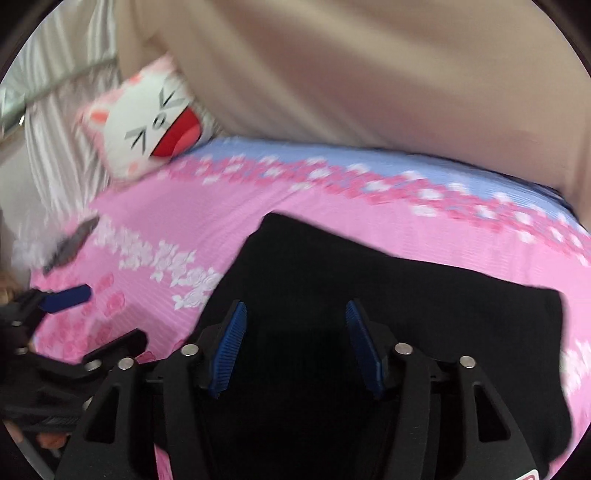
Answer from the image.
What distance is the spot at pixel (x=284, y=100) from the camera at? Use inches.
~16.7 in.
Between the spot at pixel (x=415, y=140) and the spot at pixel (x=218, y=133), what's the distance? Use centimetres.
~56.2 cm.
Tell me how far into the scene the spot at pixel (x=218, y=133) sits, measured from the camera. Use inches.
~24.5 in.
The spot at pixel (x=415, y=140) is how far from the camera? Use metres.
~0.359 m.
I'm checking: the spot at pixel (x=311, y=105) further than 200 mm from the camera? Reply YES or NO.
YES.
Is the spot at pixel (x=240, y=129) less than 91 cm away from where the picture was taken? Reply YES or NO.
YES.
